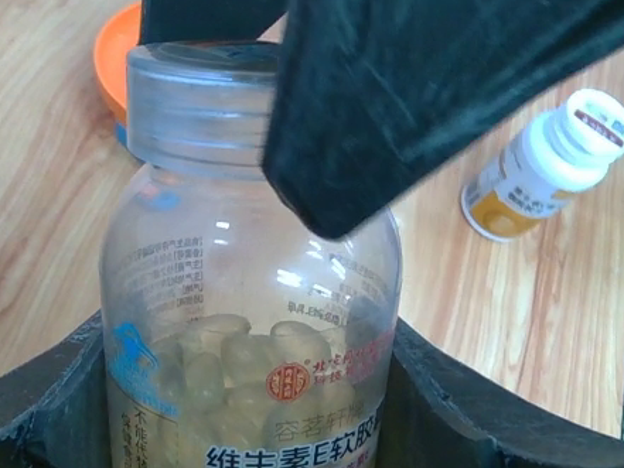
Query: How far from the camera would you say the spot at pixel 55,383 is? Report lengths in centimeters.
Result: It's roughly 8.6 centimeters from the lens.
Query: Estimate the distance that separates the spot at pixel 55,383 and the spot at pixel 154,140. Report lengths in centimeters.
Result: Close to 3.8 centimeters.
Query: From this vantage point, how far off is the spot at pixel 501,31? Report lengths in centimeters.
Result: 6.2 centimeters or so.
Query: Tell me the distance from the viewpoint to the spot at pixel 154,140. Report lengths in centimeters.
Result: The depth is 8.6 centimeters.
